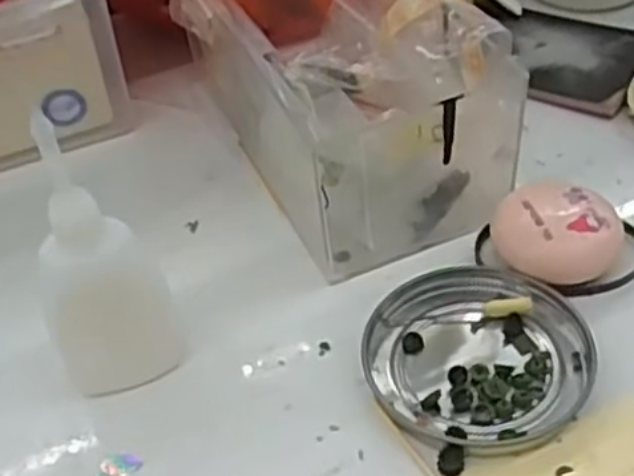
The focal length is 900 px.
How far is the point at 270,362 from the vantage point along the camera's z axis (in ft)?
1.10

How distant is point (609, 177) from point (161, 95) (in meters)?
0.23

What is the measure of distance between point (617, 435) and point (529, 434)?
0.094 feet

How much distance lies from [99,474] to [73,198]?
0.10 meters

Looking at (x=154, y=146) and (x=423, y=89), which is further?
(x=154, y=146)

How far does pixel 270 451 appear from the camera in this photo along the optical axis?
0.31 m

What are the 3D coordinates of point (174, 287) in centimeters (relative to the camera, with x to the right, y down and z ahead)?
(-5.8, 2.0, 36.8)

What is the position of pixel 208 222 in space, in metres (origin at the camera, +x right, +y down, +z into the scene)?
(-0.048, -0.007, 0.395)

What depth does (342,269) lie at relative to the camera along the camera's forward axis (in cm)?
36.3

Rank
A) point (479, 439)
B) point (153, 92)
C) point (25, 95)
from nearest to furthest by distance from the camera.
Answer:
1. point (479, 439)
2. point (25, 95)
3. point (153, 92)

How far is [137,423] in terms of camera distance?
1.068 feet

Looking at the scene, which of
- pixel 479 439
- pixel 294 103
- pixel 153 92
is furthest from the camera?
pixel 153 92

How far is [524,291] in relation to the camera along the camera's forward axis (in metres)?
0.34

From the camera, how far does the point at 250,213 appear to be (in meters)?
0.40

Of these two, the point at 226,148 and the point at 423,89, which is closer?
the point at 423,89

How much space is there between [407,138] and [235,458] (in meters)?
0.13

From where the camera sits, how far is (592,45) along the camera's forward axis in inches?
17.73

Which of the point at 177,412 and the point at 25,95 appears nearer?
the point at 177,412

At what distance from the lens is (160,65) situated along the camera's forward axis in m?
0.48

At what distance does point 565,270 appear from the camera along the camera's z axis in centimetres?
33.5

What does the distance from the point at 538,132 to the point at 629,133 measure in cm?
4.0

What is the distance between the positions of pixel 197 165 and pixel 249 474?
17.0 cm

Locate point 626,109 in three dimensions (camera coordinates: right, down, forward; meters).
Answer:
(0.143, -0.059, 0.414)
